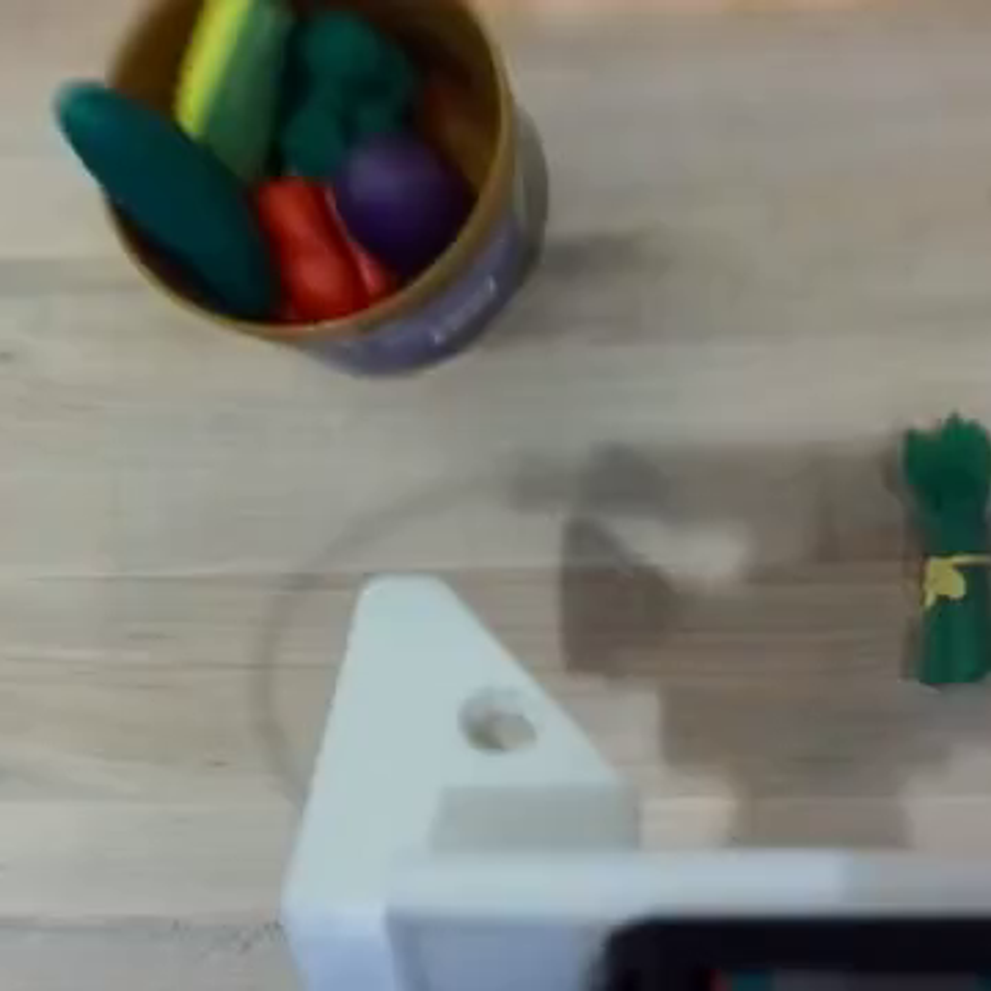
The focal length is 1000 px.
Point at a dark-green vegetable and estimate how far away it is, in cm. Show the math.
Location: (951, 551)
Edge pixels: (946, 419), (953, 684)
Span in pixels = √((953 - 946)² + (684 - 419)²) = 265 px
Actual span ≈ 10.4 cm
Distance = focal length · actual span / span in pixels = 1000 · 10.4 / 265 = 39.2 cm
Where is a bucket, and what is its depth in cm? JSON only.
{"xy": [315, 166], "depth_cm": 39.2}
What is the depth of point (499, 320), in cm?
44.0
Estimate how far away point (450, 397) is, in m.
0.435
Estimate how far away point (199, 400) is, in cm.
45.4
